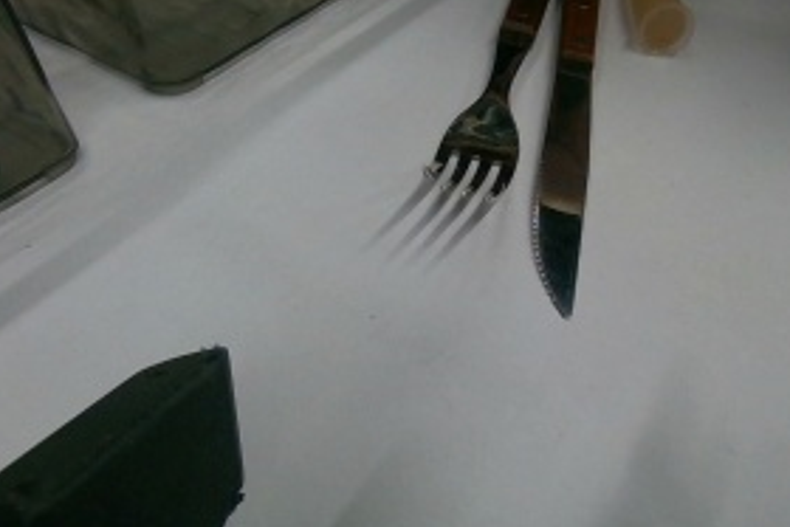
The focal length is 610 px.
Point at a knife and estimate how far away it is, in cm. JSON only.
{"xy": [560, 209], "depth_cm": 17.5}
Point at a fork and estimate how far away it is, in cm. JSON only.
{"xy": [481, 139], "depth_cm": 18.8}
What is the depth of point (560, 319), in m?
0.153
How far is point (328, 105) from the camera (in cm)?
19.2
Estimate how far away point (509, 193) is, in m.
0.177
